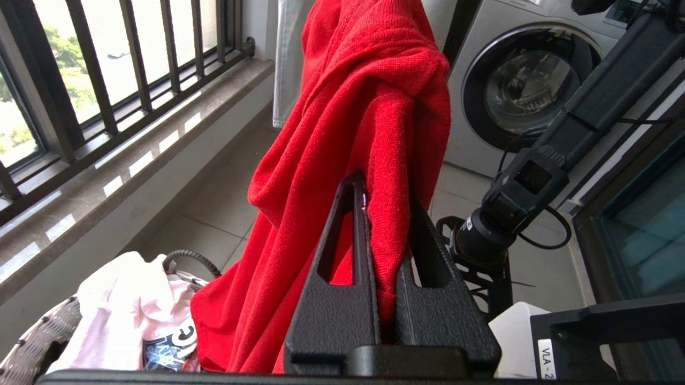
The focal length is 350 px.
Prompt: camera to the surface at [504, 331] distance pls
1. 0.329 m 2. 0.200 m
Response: 1

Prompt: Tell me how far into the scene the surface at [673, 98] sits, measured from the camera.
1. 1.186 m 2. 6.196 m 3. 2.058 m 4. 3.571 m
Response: 1

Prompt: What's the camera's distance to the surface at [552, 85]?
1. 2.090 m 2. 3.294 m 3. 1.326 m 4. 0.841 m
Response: 3

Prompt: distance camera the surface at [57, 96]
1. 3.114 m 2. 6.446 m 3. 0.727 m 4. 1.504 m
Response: 3

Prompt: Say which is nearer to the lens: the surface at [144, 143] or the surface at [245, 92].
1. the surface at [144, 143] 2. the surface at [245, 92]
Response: 1

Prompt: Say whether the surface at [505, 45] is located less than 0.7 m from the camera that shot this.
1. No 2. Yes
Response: 1

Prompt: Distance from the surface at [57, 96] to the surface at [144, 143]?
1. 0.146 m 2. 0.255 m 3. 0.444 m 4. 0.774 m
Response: 2

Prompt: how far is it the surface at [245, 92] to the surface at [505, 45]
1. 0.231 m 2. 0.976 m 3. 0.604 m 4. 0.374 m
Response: 2

